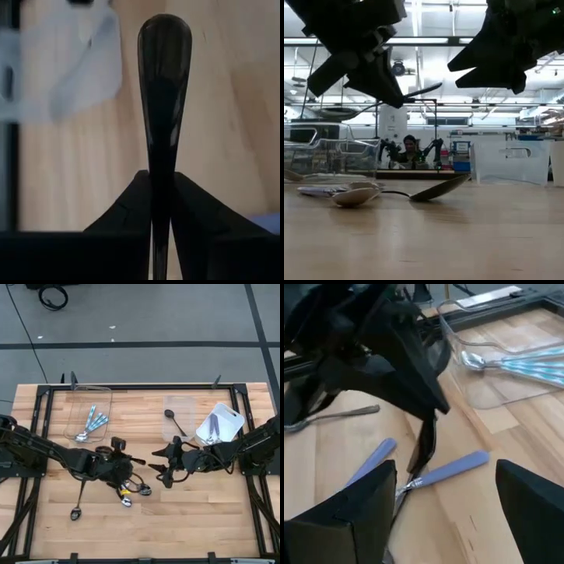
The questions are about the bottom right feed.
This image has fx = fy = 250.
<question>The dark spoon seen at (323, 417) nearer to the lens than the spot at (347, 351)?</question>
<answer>no</answer>
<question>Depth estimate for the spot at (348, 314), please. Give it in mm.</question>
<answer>Maybe 156 millimeters.</answer>
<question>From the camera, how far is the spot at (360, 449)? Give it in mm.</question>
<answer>It's 348 millimeters away.</answer>
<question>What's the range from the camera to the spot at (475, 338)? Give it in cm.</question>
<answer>Roughly 53.0 centimeters from the viewpoint.</answer>
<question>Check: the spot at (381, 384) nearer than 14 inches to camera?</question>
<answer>yes</answer>
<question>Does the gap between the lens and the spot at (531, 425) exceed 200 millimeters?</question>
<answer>yes</answer>
